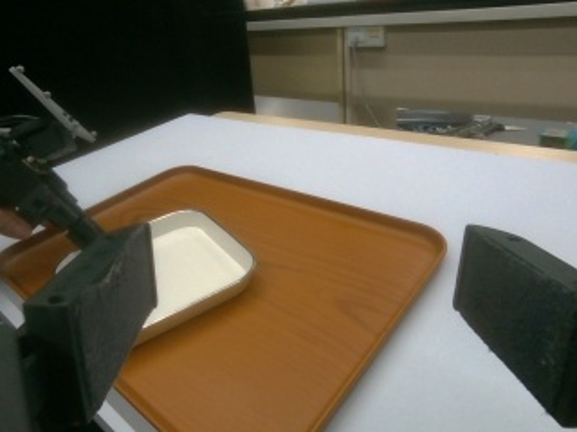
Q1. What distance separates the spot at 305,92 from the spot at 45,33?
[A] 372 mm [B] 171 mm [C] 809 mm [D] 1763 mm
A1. [C]

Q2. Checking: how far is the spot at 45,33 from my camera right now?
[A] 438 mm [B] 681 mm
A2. [B]

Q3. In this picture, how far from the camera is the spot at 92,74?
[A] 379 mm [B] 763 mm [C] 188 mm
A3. [B]

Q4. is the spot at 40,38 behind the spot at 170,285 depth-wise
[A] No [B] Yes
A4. [B]

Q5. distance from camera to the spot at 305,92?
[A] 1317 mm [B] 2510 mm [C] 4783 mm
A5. [A]

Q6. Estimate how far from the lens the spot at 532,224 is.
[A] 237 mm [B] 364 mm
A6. [B]

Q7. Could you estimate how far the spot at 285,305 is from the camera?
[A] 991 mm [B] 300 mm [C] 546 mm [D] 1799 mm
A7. [B]

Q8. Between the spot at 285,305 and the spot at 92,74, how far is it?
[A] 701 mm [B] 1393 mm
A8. [A]

